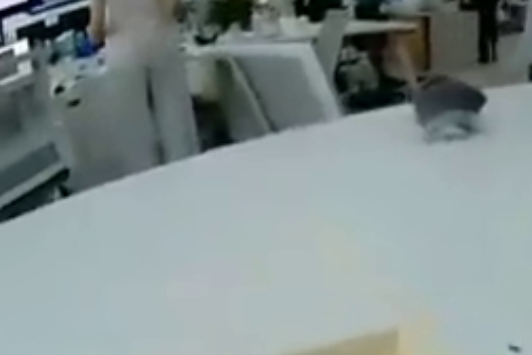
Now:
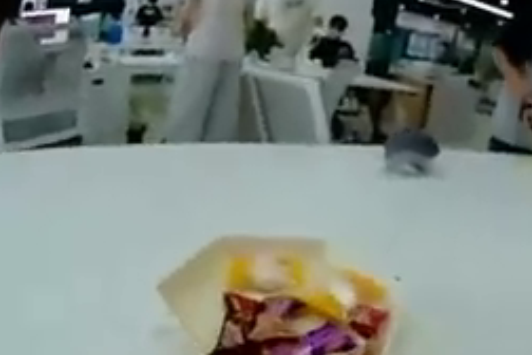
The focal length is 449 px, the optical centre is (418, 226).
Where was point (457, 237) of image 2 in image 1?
[523, 220]
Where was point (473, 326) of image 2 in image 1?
out of view
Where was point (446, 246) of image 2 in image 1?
[515, 238]
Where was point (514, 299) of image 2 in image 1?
out of view
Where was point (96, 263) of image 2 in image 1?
out of view
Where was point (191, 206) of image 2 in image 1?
[181, 257]
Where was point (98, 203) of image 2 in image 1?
[72, 285]
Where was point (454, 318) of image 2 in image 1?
out of view
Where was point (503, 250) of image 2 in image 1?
out of view
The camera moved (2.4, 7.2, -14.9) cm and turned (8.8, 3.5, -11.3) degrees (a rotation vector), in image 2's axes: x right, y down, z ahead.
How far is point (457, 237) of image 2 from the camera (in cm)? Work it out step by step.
Same point in image 1: (523, 220)
Lens distortion: small
With the camera's turn undone = (523, 220) rotated by (-8.8, -3.5, 11.3) degrees = (488, 307)
Disparity in y = 307 - 237 = 70 px
Pixels from centre = 307 - 226 = 81 px
Depth = (focal length * move down - pixels from centre * move ahead) / disparity = (449 * 7.2 - 81 * (-14.9)) / 70 = (3232.8 - (-1206.9)) / 70 = 4439.7 / 70 = 63.4 cm
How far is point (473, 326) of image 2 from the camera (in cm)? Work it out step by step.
Same point in image 1: out of view, so can't triangulate
Depth by eye: about 43.3 cm
